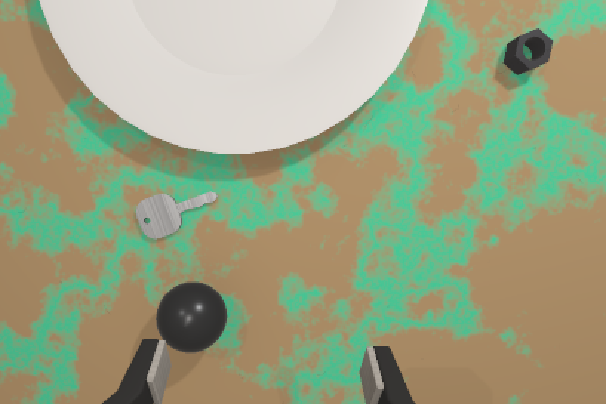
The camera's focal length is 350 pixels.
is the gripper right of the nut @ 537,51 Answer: no
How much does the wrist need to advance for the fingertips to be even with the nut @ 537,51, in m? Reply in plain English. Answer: For the fingertips to be even with the nut @ 537,51, the arm must advance 0.160m.
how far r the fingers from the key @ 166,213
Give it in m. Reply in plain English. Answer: Right now, the key @ 166,213 is 0.126m from the gripper tips.
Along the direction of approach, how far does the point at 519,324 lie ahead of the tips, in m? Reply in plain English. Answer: For the fingertips to be even with the point at 519,324, the arm must advance 0.078m.
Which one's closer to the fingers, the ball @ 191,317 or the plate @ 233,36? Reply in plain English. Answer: Given the ball @ 191,317 and the plate @ 233,36, the closer one to the gripper is the ball.
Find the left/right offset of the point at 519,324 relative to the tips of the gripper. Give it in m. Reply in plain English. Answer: The TCP must translate sideways to align with the point at 519,324, by 0.158m to the right.
